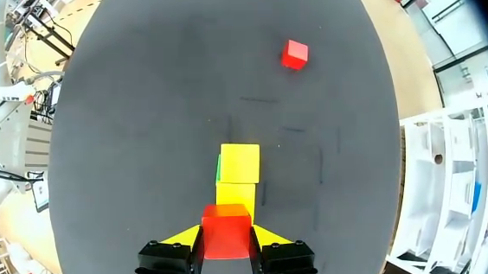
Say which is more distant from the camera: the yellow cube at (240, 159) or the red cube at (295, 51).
red cube
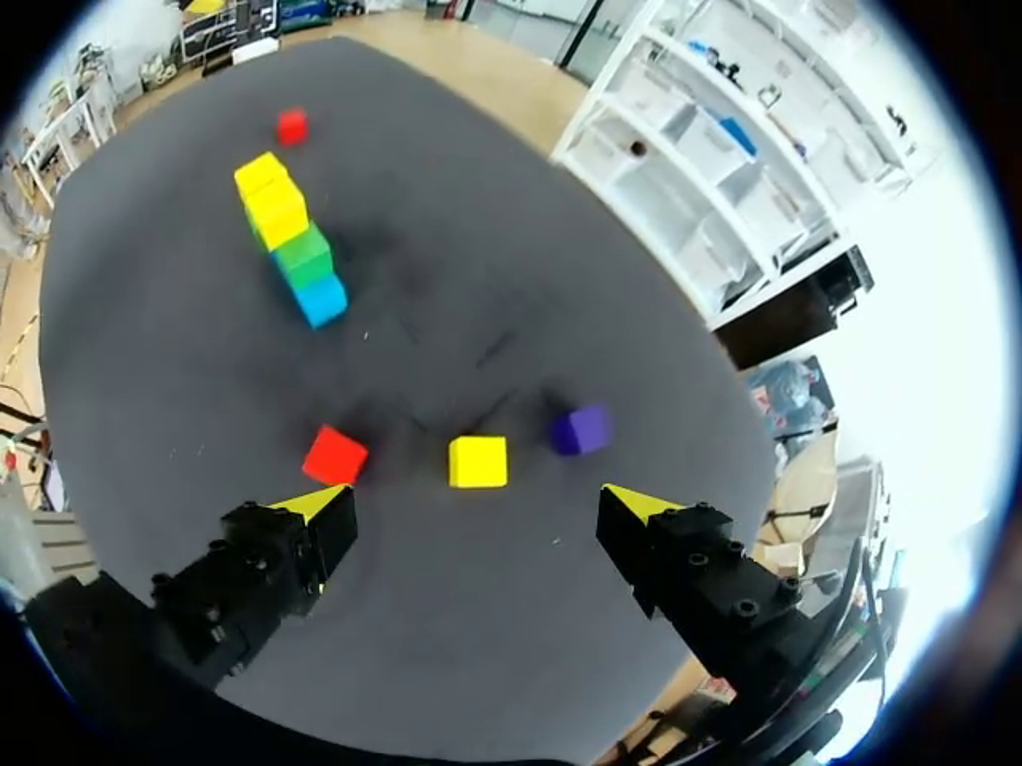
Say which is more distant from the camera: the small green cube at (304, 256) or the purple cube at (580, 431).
purple cube
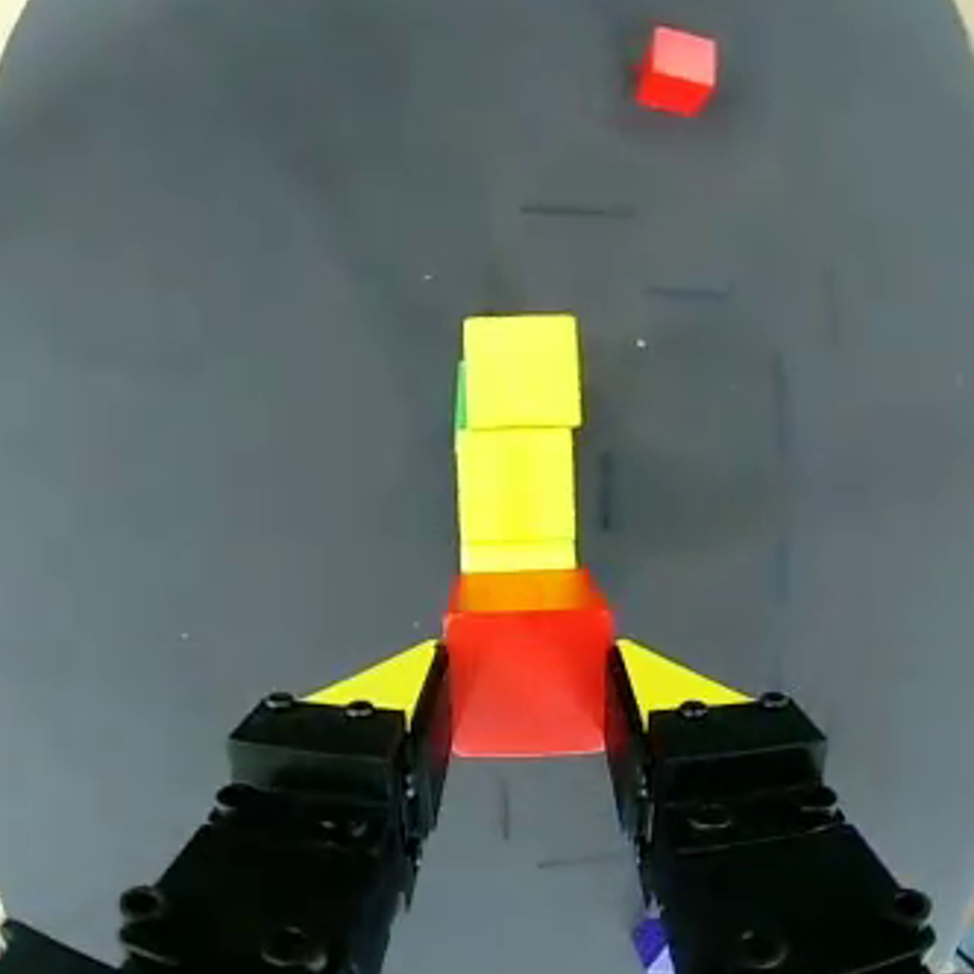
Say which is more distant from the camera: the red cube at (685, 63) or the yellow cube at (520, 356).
red cube
